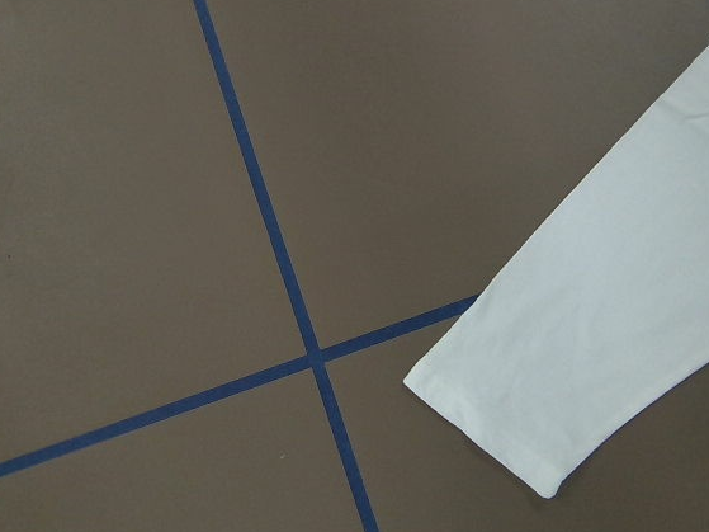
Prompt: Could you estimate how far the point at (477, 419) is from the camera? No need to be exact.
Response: approximately 17in

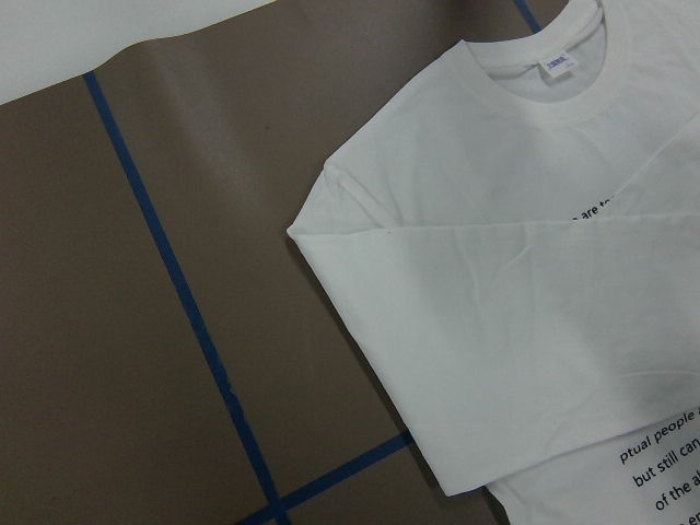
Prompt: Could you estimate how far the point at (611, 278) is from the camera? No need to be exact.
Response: approximately 17in

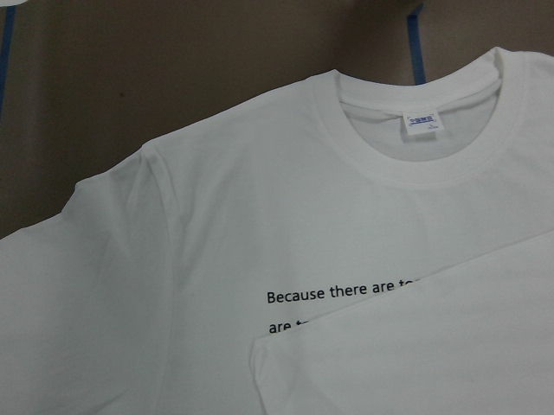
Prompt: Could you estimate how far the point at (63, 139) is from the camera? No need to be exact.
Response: approximately 14in

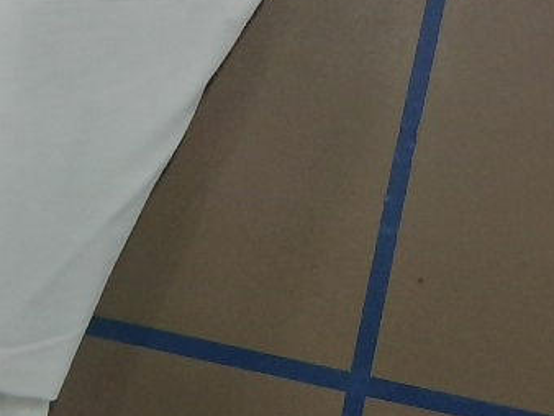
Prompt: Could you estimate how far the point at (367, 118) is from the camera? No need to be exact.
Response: approximately 16in

